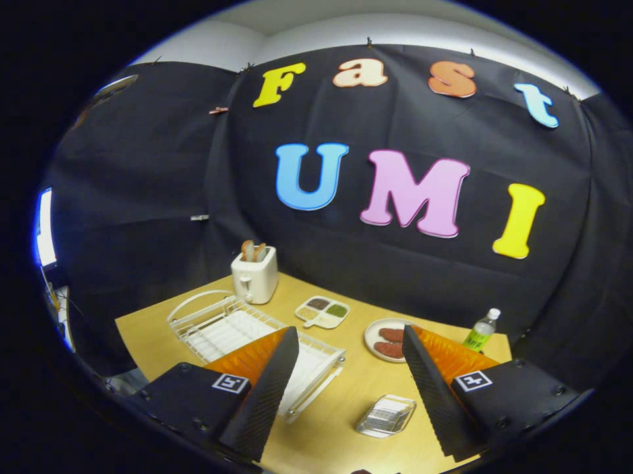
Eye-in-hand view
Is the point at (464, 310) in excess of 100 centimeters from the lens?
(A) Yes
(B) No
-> (B) No
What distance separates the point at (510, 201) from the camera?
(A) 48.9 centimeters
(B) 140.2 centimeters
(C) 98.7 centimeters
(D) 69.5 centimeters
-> (A) 48.9 centimeters
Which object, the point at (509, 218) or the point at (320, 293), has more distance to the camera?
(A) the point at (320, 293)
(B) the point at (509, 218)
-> (A) the point at (320, 293)
